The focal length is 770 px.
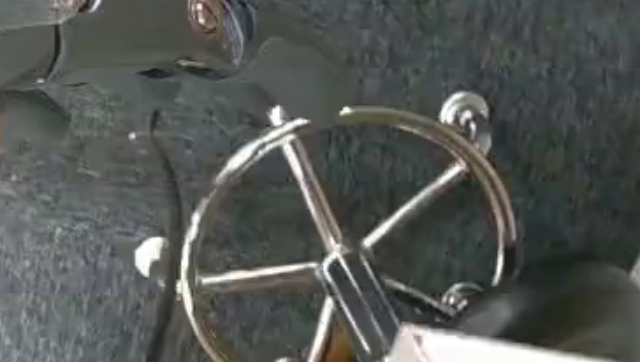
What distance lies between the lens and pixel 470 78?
0.81 meters

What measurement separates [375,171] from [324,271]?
5.68 inches

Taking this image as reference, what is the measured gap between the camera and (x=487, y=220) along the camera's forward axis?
872 millimetres

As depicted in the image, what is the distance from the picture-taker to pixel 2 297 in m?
0.77

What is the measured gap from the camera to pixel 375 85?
78.7 cm

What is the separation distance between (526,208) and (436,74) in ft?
0.60

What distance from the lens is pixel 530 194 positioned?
0.86 metres

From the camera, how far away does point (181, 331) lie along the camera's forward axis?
32.62 inches

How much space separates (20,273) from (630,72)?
651mm

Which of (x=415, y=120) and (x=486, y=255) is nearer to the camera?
(x=415, y=120)

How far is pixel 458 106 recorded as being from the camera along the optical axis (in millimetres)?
805

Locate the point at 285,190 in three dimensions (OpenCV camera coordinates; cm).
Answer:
(-3.8, 1.1, 80.5)

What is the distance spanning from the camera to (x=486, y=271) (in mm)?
892

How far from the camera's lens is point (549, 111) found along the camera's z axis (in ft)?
2.75

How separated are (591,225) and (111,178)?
1.694 ft

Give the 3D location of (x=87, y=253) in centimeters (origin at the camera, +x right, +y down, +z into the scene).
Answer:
(-24.4, 7.6, 77.4)

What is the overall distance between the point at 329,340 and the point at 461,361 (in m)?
0.63

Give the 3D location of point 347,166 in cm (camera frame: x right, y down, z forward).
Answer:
(2.4, -1.4, 81.1)

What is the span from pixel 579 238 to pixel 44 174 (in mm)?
575
